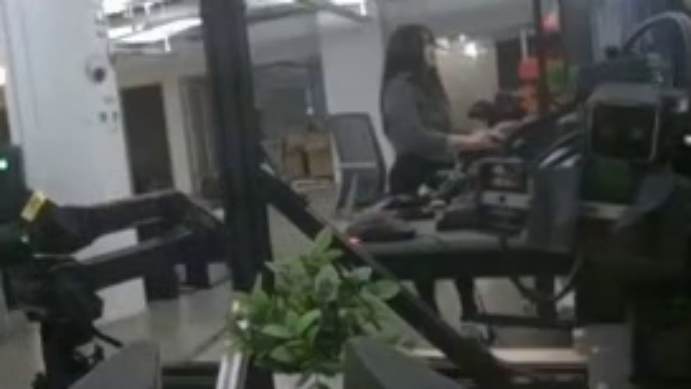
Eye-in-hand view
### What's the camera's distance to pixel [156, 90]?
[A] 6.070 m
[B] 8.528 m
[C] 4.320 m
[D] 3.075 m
[C] 4.320 m

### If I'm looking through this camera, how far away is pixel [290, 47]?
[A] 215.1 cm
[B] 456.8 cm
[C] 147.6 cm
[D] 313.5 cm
[B] 456.8 cm

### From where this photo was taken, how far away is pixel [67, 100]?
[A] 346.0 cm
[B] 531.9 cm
[A] 346.0 cm

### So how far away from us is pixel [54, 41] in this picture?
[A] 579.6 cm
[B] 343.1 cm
[B] 343.1 cm

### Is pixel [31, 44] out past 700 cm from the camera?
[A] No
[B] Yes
[A] No

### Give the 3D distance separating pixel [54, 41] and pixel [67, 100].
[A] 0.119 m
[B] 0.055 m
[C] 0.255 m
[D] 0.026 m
[C] 0.255 m

